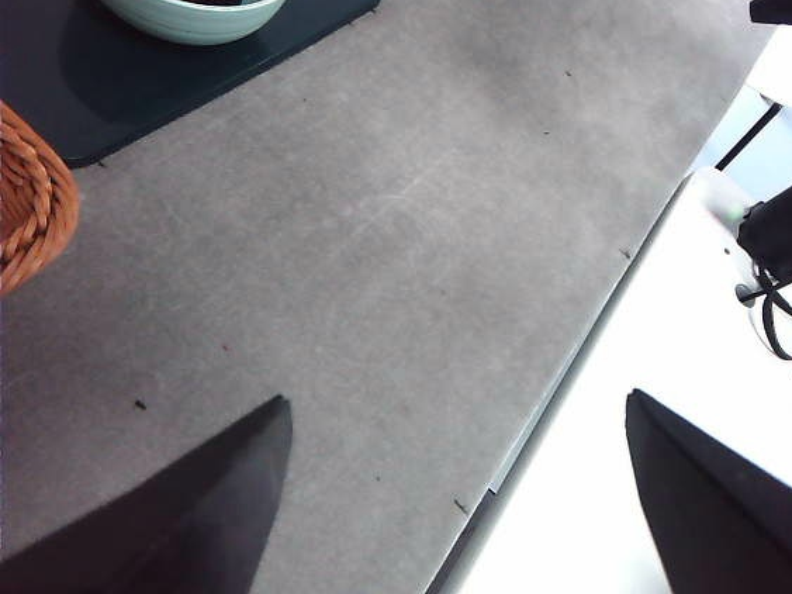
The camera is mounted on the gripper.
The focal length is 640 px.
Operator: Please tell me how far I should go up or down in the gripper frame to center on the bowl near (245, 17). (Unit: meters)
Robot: up: 0.071 m
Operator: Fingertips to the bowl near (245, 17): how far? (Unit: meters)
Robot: 0.287 m
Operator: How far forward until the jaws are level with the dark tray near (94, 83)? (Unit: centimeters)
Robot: 23.6 cm
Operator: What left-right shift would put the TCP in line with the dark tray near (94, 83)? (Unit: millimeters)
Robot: left: 190 mm
